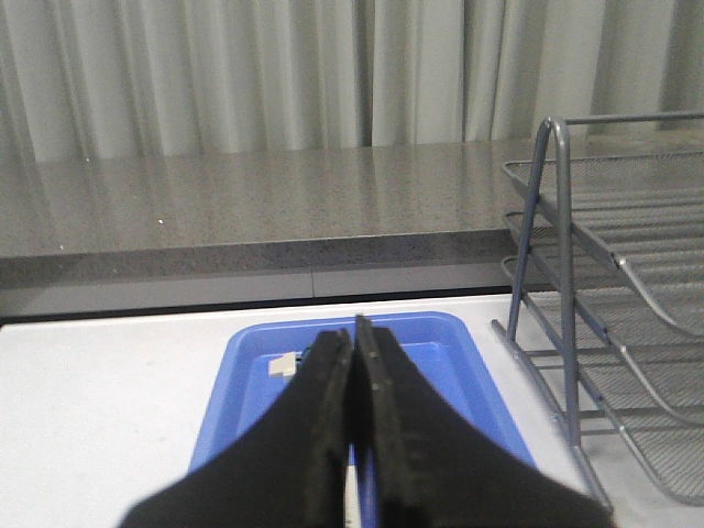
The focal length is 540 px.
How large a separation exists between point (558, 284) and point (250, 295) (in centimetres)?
41.3

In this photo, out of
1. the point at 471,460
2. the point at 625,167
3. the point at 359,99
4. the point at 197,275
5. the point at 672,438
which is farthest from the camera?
the point at 359,99

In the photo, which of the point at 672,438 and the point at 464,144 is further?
the point at 464,144

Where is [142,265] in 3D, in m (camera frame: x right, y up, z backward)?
(-0.272, -0.034, -0.699)

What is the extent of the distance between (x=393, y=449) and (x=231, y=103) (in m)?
1.173

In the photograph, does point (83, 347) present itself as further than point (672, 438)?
Yes

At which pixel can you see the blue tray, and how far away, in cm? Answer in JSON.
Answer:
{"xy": [242, 380], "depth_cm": 55.5}

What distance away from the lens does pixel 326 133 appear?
1248 mm

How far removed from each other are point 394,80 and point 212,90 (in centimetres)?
39.9

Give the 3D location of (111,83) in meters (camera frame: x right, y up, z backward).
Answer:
(-0.523, 0.339, -1.178)

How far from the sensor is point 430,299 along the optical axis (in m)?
0.723

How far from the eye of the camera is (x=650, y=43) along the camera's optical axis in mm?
1178

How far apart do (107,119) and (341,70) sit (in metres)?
0.524

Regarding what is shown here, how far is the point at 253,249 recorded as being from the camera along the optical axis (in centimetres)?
69.7

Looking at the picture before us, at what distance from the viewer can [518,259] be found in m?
0.537

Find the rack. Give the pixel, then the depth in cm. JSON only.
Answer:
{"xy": [561, 275], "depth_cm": 42.5}

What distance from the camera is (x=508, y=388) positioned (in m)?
0.540

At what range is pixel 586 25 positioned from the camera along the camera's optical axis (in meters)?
1.153

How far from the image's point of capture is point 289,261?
0.707 metres
